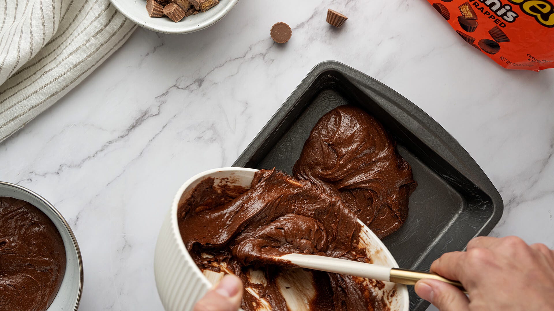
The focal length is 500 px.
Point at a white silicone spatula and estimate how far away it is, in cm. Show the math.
Pixel: (363, 269)
Edge pixels: (278, 257), (461, 284)
Apparent size = √((461 − 278)² + (284 − 257)²) = 185 px
Physical size ≈ 15.2 cm
Distance = focal length × physical size / apparent size = 500 × 15.2 / 185 = 41.1 cm
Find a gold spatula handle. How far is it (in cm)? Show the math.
Pixel: (418, 276)
Edge pixels: (390, 273), (463, 286)
Apparent size = √((463 − 390)² + (286 − 273)²) = 74 px
Physical size ≈ 5.8 cm
Distance = focal length × physical size / apparent size = 500 × 5.8 / 74 = 39.2 cm
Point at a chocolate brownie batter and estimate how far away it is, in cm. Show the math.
Pixel: (358, 168)
Edge pixels: (319, 119), (403, 222)
Apparent size = √((403 − 319)² + (222 − 119)²) = 133 px
Physical size ≈ 13.5 cm
Distance = focal length × physical size / apparent size = 500 × 13.5 / 133 = 50.8 cm
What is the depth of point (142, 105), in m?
0.55
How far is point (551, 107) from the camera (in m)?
0.56
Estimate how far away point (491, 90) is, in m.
0.55
